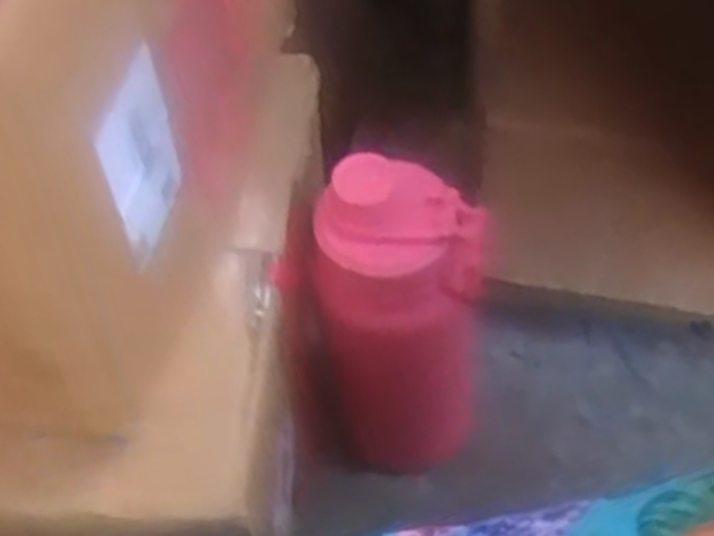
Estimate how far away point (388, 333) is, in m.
0.578
